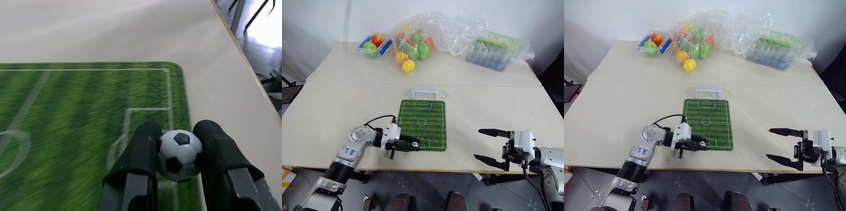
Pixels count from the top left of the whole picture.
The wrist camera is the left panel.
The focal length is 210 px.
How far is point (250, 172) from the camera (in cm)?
6.6
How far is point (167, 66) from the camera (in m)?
0.20
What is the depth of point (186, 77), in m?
0.19
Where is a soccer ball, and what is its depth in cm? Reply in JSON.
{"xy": [178, 154], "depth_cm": 8.1}
